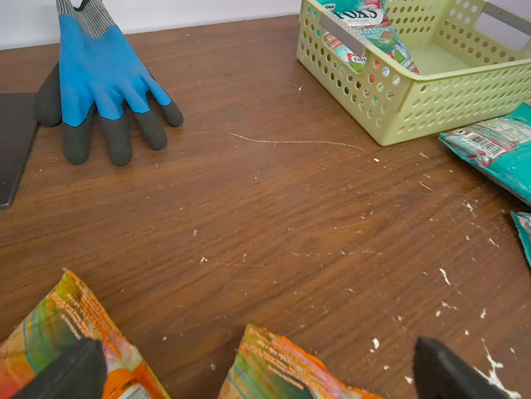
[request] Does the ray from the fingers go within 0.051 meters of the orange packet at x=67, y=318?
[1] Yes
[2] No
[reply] [2] No
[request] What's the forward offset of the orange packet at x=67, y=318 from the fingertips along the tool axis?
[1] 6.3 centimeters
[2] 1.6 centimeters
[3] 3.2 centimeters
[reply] [1] 6.3 centimeters
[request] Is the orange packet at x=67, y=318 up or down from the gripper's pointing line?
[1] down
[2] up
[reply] [1] down
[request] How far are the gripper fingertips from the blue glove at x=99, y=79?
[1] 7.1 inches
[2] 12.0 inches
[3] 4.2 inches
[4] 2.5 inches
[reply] [2] 12.0 inches
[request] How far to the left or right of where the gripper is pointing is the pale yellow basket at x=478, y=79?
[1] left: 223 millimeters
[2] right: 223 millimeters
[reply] [2] right: 223 millimeters
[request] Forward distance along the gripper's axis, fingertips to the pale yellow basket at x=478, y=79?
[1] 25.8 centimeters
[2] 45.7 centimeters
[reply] [1] 25.8 centimeters
